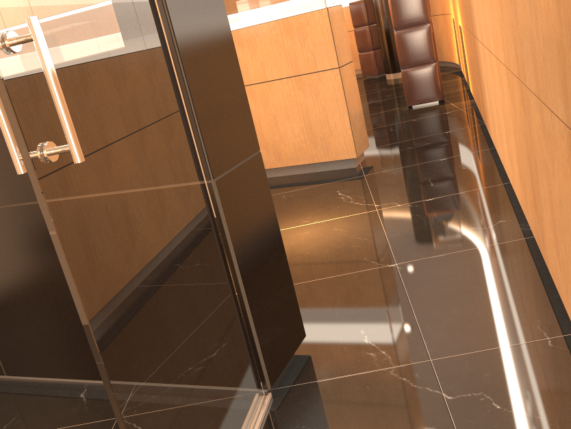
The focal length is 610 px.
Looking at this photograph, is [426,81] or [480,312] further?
[426,81]

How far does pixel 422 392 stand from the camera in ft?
7.48

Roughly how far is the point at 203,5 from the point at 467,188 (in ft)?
8.99

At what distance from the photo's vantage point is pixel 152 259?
68.3 inches

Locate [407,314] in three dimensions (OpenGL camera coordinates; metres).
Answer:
(0.57, -0.47, -2.86)

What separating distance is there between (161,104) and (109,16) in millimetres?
327

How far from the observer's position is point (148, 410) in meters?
1.61

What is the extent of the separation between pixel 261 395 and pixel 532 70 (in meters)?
1.63

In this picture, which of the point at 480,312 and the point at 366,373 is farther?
the point at 480,312

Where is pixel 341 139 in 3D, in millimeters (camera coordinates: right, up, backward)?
(511, 687, -5539)

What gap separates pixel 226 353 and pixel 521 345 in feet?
3.87

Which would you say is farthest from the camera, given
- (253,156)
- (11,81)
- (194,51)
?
(253,156)

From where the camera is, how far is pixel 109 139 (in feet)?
5.26

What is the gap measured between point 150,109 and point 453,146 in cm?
418

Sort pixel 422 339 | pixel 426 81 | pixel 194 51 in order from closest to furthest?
pixel 194 51
pixel 422 339
pixel 426 81

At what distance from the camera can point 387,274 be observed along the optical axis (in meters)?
3.31

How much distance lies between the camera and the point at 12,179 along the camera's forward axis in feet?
8.43

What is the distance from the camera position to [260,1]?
5.37 metres

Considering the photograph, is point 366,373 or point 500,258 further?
point 500,258

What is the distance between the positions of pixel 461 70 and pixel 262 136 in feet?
18.6

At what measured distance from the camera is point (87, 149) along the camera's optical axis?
1.50 meters

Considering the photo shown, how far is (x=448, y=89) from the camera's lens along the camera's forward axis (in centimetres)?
864

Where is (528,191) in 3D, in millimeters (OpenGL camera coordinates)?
(1218, 115, -3032)
